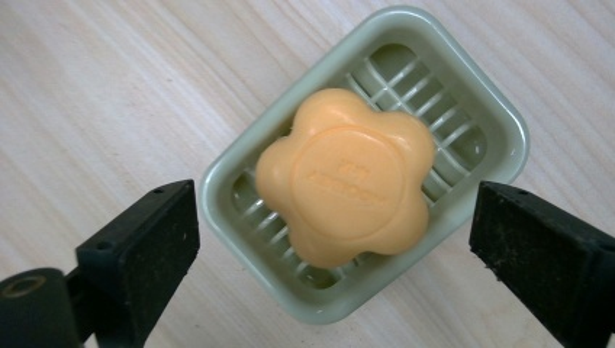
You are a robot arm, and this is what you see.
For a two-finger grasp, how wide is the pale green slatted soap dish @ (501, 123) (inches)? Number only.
3.4
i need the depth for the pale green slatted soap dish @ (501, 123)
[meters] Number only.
0.123
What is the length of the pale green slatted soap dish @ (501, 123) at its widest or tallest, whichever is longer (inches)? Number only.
4.8
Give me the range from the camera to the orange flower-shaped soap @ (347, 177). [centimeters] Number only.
10.4
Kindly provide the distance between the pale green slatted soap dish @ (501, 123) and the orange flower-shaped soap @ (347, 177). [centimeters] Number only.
6.9
